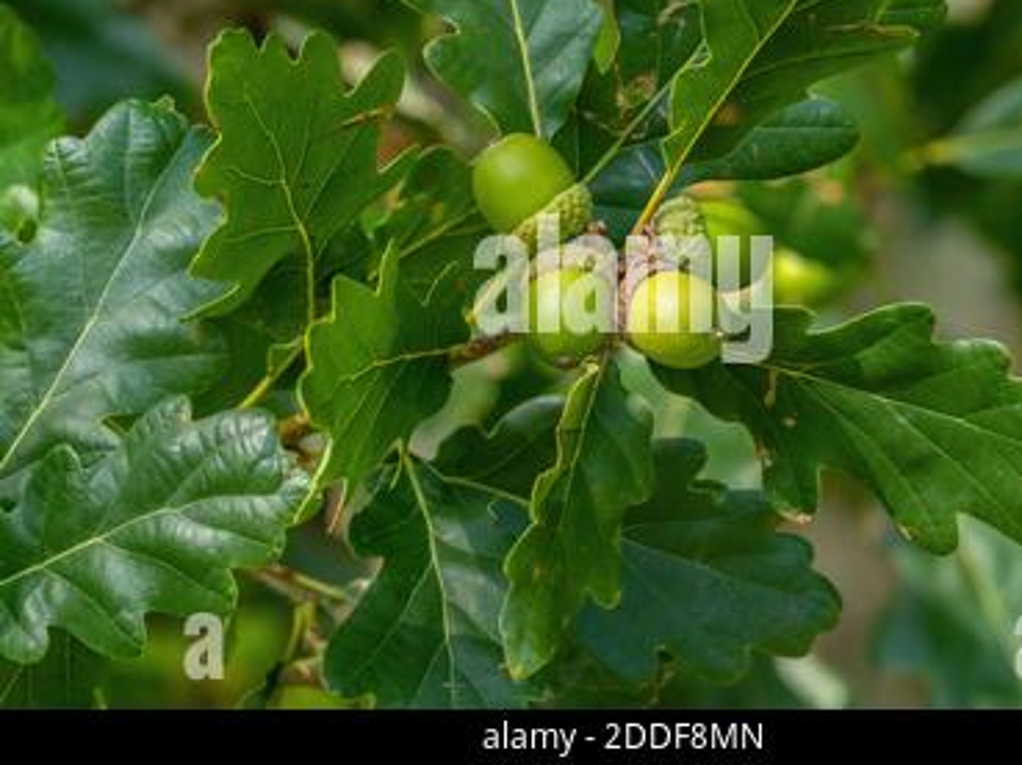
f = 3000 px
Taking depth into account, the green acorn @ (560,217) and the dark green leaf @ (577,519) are 4.9 cm apart.
